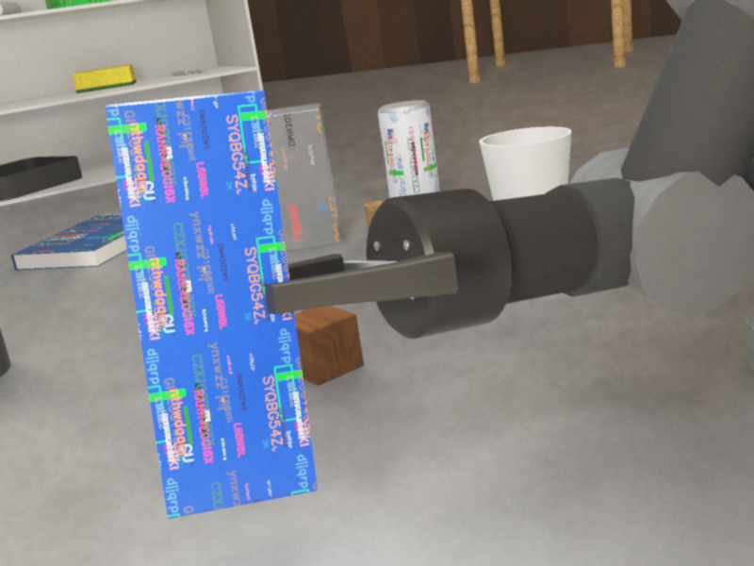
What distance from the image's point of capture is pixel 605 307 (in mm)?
685

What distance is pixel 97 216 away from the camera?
1.212 metres

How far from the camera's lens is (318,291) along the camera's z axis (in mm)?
380

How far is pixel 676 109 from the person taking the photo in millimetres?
478

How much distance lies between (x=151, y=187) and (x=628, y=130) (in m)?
1.132

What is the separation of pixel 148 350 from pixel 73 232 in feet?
2.689

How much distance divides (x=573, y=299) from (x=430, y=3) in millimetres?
2542

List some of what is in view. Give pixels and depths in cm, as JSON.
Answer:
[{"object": "can", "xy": [408, 148], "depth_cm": 108.5}, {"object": "box", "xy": [212, 300], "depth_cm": 38.1}]

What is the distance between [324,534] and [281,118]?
1.890 feet

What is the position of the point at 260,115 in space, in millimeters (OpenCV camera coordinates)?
(-51, -74, 380)

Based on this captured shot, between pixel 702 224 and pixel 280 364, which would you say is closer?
pixel 280 364

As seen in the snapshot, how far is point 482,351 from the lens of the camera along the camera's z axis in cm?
63.7

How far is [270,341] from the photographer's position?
387 millimetres

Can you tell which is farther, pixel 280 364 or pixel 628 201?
pixel 628 201

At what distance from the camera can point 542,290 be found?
480 mm

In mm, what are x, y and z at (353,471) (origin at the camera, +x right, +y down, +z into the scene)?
(-13, 109, 501)

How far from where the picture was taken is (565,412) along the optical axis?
53.1 centimetres

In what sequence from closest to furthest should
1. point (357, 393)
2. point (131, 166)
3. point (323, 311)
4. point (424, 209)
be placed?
point (131, 166), point (424, 209), point (357, 393), point (323, 311)
